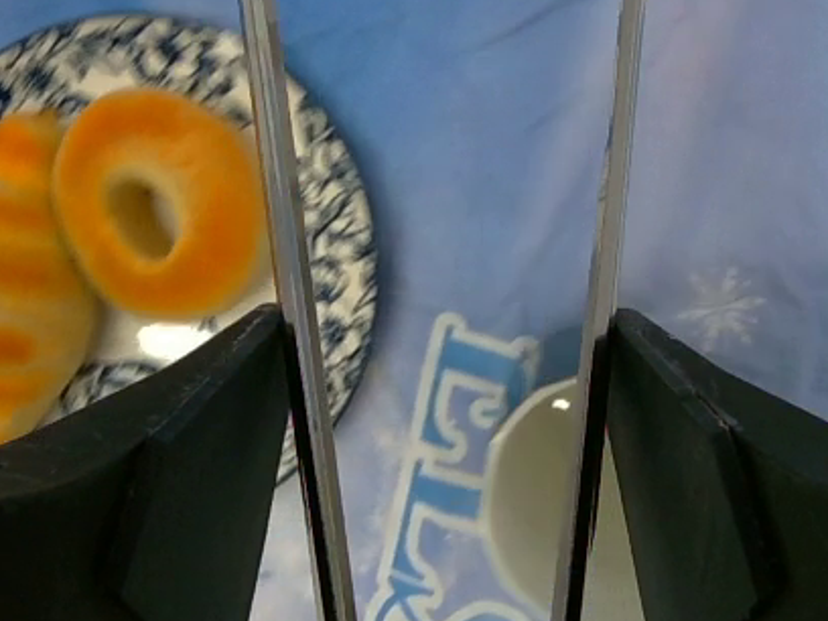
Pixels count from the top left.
<question>Which half of the picture would contain the sugared donut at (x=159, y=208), left or right, after a flip that keeps the left and right edges where they are?</question>
<answer>Left</answer>
<question>If the sugared donut gets towed away from the middle of the image, which side goes last, right or left?</question>
<answer>Right</answer>
